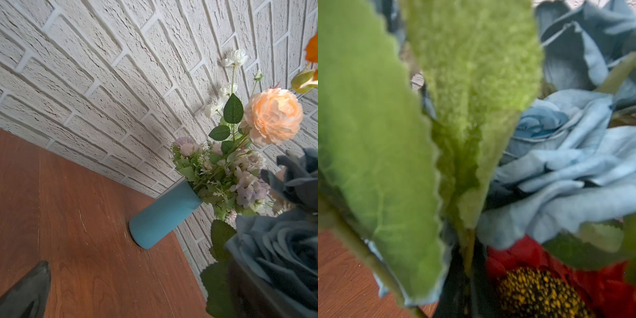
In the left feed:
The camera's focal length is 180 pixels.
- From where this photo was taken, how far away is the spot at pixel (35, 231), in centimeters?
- 28.6 centimeters.
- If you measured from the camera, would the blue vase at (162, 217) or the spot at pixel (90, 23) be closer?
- The spot at pixel (90, 23).
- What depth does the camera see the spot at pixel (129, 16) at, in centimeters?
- 36.8 centimeters.
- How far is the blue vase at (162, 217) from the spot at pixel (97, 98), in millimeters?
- 340 millimeters.
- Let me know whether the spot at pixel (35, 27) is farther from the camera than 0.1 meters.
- Yes.
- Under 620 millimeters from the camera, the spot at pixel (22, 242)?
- Yes.
